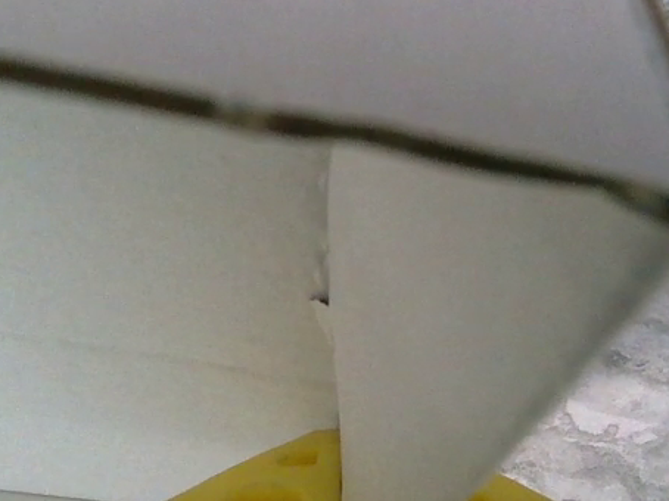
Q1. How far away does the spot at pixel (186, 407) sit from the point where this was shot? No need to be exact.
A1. 120 millimetres

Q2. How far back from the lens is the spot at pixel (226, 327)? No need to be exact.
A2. 112 millimetres

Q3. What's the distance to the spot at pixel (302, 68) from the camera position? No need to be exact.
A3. 91 millimetres

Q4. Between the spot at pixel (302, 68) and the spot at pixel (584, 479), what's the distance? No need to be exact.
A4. 105 millimetres

